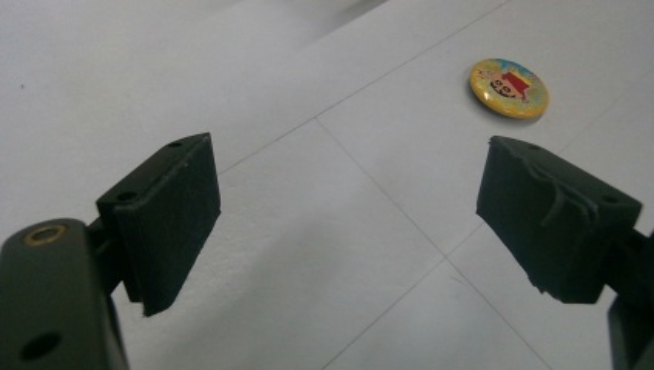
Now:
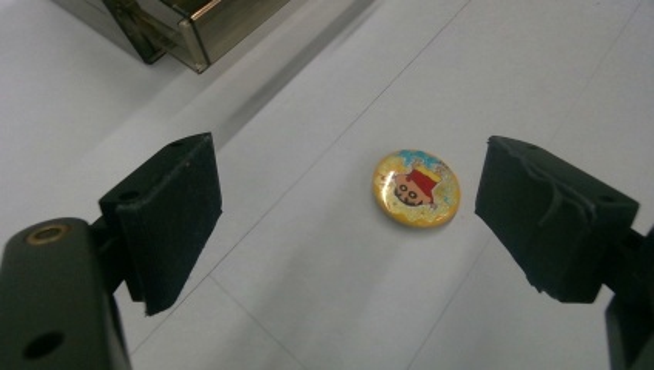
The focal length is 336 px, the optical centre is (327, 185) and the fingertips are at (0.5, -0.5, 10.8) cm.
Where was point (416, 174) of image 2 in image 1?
[511, 76]
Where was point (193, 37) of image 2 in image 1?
out of view
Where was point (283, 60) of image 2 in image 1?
out of view
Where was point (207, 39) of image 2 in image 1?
out of view
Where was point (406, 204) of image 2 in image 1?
[501, 94]
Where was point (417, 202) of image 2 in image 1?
[510, 95]
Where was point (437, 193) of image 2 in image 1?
[528, 93]
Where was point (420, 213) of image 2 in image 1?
[512, 103]
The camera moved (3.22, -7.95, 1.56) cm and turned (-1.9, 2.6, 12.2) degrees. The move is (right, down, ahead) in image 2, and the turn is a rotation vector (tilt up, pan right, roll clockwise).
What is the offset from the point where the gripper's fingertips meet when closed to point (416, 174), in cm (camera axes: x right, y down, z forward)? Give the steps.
In image 1: (511, 76)
Lens distortion: small
With the camera's turn undone = (511, 76) rotated by (1.9, -2.6, -12.2) degrees = (466, 31)
Shift in y = 31 - 174 = -143 px
Pixels from centre = 31 - 185 = -154 px
Depth = (focal length · move down - pixels from centre · move ahead) / shift = (336 · (-7.95) - (-154) · 1.56) / (-143) = (-2671.2 - (-240.24)) / (-143) = -2430.96 / (-143) = 17.0 cm
Right of the camera = (x - centre x) · depth / focal length = (416 - 327) · 17.0 / 336 = 4.5 cm
Down from the camera = (y - centre y) · depth / focal length = (174 - 185) · 17.0 / 336 = -0.6 cm
Offset = (right, down, depth) - fingertips = (4.5, -0.6, 17.0) - (0.5, -0.5, 10.8) = (4.0, -0.1, 6.2) cm
Between the fingers? no
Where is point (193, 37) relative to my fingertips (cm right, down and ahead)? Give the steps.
In image 1: out of view, so can't triangulate
Estimated depth ≈ 14.7 cm
Right of the camera = (x - centre x) · depth / focal length = (193 - 327) · 14.7 / 336 = -5.9 cm
Down from the camera = (y - centre y) · depth / focal length = (37 - 185) · 14.7 / 336 = -6.5 cm
Offset = (right, down, depth) - fingertips = (-5.9, -6.5, 14.7) - (0.5, -0.5, 10.8) = (-6.4, -6.0, 3.9) cm
Between the fingers? no
